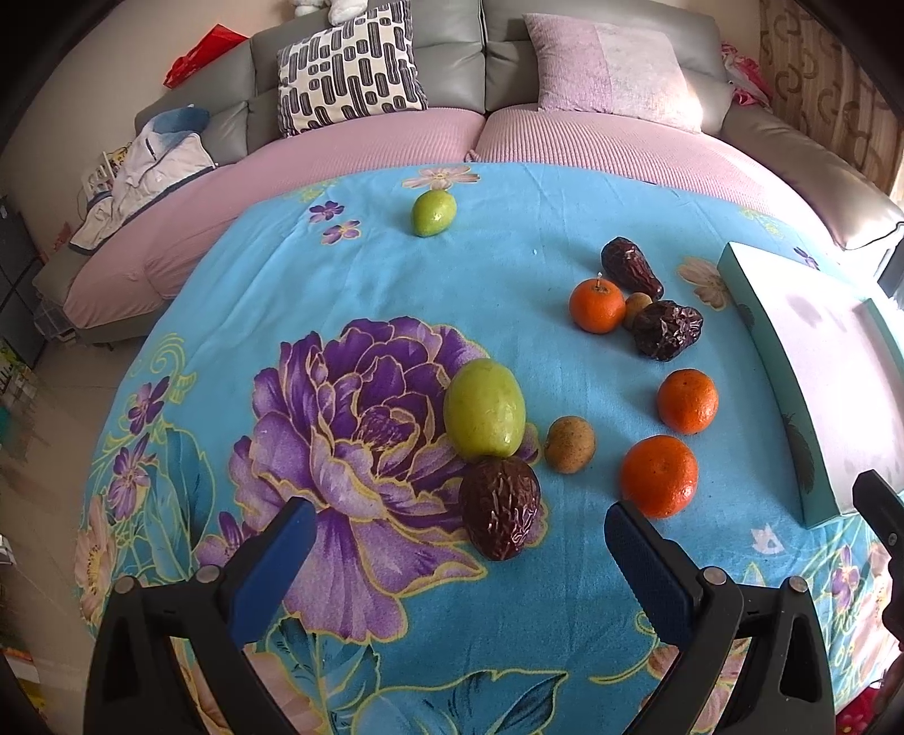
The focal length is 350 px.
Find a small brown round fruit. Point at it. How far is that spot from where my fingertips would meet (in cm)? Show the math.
Where the fingertips would meet: pixel (457, 489), depth ≈ 13.1 cm
Small brown round fruit: pixel (569, 448), depth ≈ 14.9 cm
Forward = object depth − fingertip depth = 14.9 − 13.1 = 1.8 cm
Right of the fingertips ≈ 5.0 cm
Down from the fingertips ≈ -1.3 cm
Total distance = √(forward² + right² + down²) = √(1.8² + 5.0² + (-1.3)²) = 5.5 cm
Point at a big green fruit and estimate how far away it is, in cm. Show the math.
Location: (485, 401)
Opposite edges: (443, 413), (524, 404)
Size in pixels = √((524 − 443)² + (413 − 404)²) = 81 px
Real size ≈ 3.7 cm
Depth = focal length × real size / size in pixels = 350 × 3.7 / 81 = 16.0 cm
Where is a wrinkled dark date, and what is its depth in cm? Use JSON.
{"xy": [666, 328], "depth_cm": 16.8}
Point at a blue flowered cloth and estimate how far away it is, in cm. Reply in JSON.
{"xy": [299, 366], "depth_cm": 20.6}
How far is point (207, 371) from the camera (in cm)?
21.0
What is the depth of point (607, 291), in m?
0.19
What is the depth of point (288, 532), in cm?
8.7
